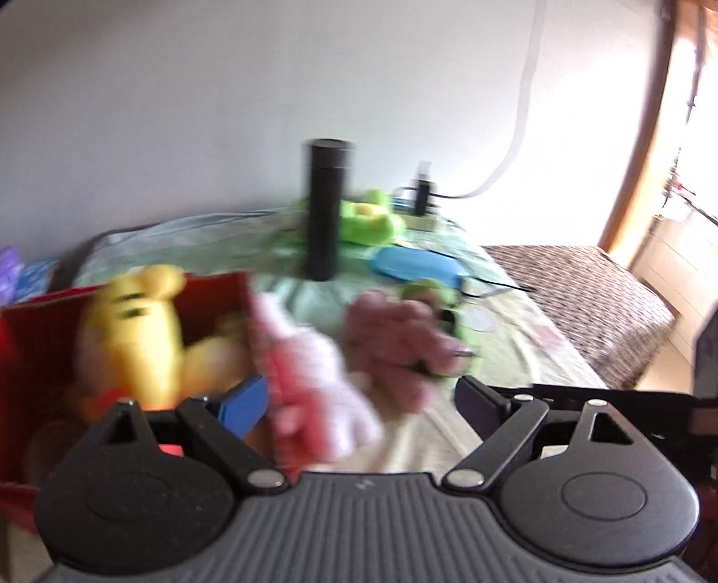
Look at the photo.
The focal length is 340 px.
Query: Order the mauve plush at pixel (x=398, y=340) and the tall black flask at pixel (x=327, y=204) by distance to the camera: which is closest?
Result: the mauve plush
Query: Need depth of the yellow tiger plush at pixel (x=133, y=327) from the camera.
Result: 17.9cm
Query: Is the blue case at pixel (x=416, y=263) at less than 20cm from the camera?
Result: no
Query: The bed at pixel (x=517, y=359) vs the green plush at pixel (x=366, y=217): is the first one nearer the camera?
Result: yes
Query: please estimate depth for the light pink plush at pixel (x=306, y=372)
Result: 29.1cm
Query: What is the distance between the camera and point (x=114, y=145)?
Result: 47.7cm
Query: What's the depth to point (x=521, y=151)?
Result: 78.5cm
